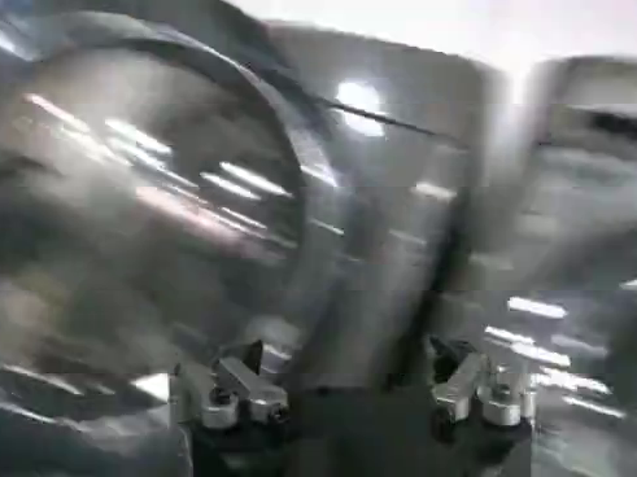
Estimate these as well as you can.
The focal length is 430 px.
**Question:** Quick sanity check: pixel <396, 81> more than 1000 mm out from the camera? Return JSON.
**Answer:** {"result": false}

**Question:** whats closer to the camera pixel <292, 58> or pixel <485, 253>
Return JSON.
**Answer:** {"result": "pixel <485, 253>"}

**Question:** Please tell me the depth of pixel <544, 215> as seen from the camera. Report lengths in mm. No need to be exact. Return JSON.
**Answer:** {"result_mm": 630}

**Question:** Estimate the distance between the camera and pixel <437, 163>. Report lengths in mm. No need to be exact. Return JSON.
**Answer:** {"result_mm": 710}

